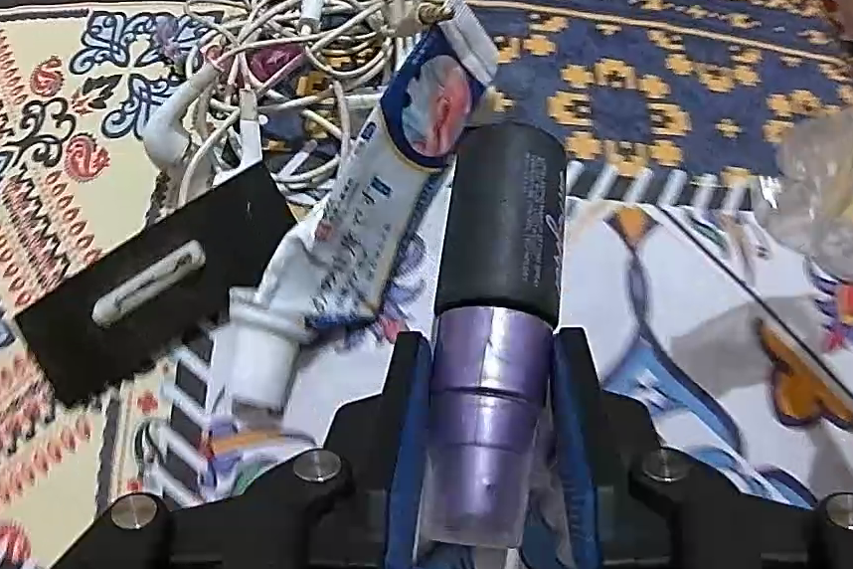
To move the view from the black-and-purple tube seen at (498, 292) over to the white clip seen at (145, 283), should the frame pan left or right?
Left.
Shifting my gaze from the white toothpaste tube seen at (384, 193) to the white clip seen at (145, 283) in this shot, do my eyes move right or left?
Left.
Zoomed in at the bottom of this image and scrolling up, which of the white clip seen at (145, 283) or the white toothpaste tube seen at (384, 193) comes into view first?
The white clip.
